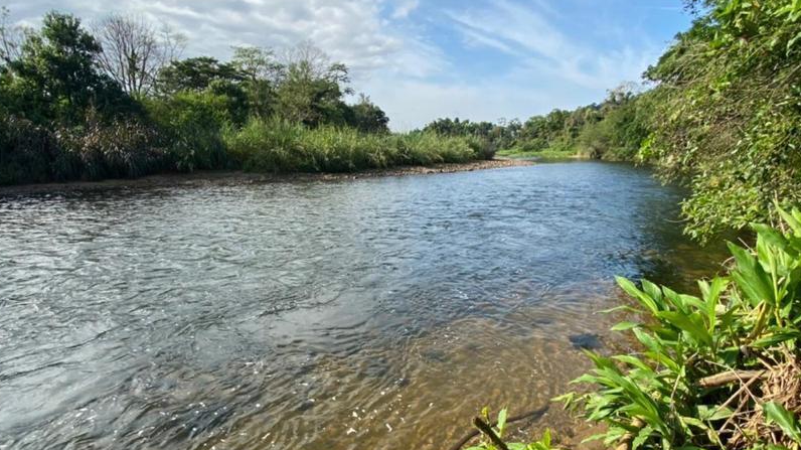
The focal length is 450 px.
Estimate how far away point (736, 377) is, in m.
1.965
